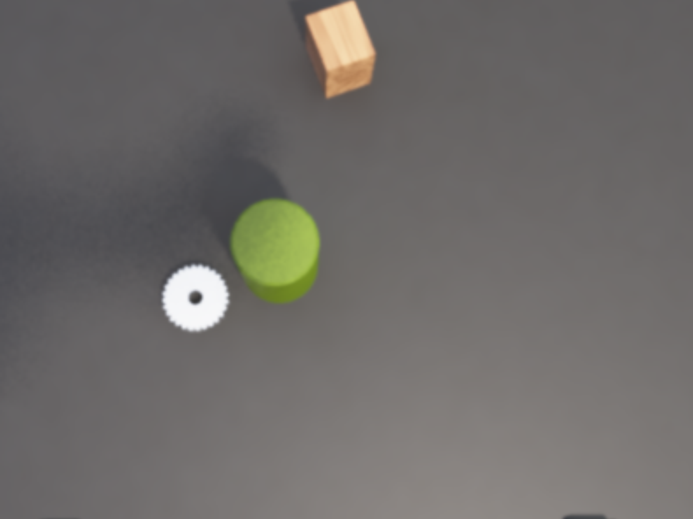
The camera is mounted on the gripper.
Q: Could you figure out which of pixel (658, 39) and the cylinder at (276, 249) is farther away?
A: Pixel (658, 39), it's more distant.
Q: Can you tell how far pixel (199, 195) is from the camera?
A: Pixel (199, 195) sits about 436 mm away.
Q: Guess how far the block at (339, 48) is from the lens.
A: About 411 mm.
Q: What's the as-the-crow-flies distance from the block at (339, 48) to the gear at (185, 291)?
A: They're about 131 mm apart.
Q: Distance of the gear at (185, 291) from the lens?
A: It's roughly 419 mm from the lens.
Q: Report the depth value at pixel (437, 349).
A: I'd say 428 mm.
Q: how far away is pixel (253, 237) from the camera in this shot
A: Close to 370 mm.
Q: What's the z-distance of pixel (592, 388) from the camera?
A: Around 428 mm.
